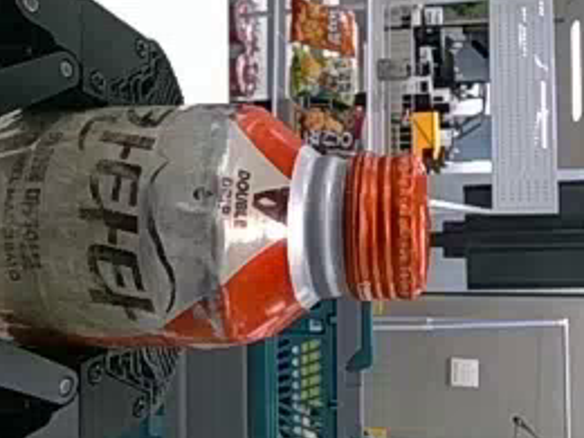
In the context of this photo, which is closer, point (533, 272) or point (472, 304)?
point (533, 272)

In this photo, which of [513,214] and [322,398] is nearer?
[322,398]

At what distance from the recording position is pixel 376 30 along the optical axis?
4.722ft

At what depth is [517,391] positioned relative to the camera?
2.027m

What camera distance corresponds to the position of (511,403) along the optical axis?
2.034 metres

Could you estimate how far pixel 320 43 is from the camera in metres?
1.553

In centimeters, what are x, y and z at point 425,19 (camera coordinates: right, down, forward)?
(222.6, -333.2, 788.8)

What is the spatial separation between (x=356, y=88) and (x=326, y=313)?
1225mm

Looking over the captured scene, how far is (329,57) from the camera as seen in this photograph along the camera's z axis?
157.0 cm

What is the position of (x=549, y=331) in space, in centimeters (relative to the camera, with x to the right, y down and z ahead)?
(113.1, 49.6, 199.3)

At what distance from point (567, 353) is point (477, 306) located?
1.372 feet

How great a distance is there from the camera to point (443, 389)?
213.6cm

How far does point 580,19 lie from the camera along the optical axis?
16.981 feet

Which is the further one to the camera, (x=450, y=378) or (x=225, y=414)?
(x=450, y=378)

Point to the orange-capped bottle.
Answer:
(113, 230)

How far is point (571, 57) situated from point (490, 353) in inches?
188.00

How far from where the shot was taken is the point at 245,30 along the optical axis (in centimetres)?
166.3

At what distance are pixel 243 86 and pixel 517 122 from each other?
909 mm
